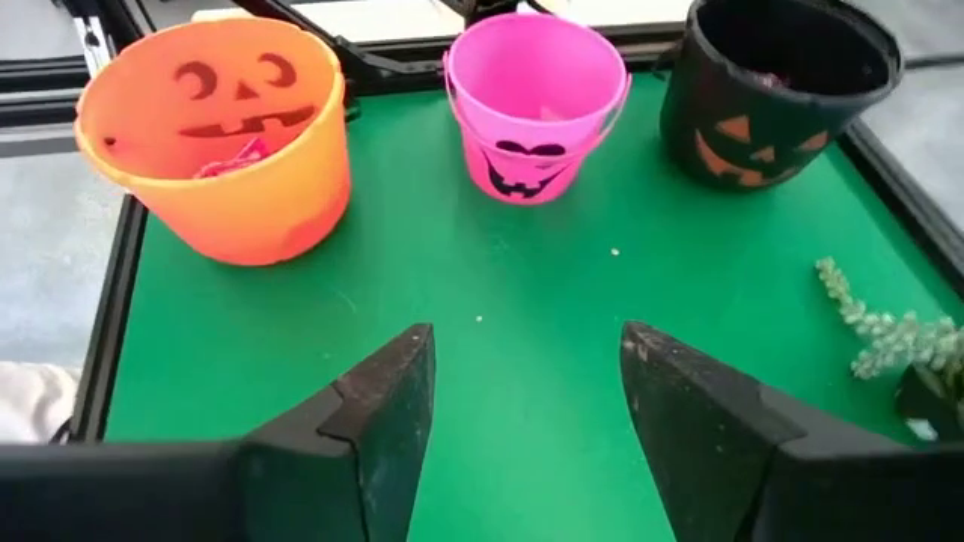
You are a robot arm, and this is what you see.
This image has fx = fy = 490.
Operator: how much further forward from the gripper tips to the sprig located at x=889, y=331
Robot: Around 25.7 cm to go.
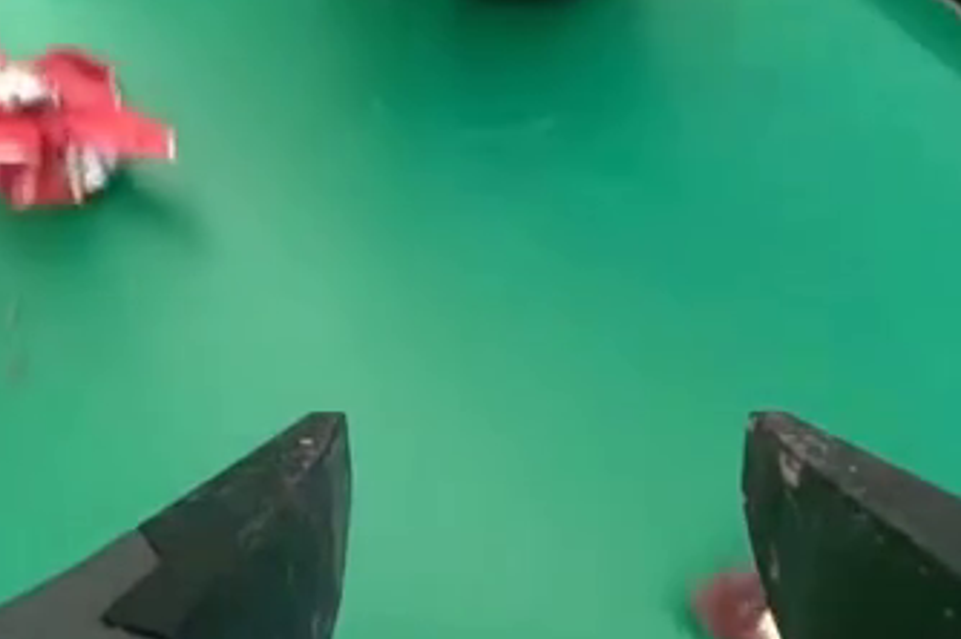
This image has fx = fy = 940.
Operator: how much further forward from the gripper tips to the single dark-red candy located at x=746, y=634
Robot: Around 7.5 cm to go.
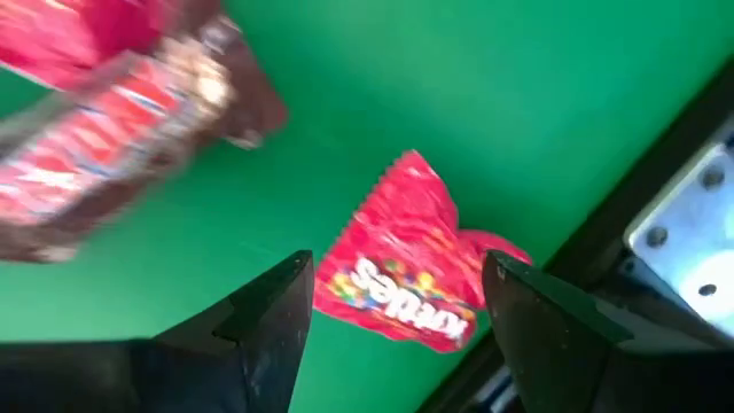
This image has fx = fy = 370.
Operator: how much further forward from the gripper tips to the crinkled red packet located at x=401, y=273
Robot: Around 2.7 cm to go.
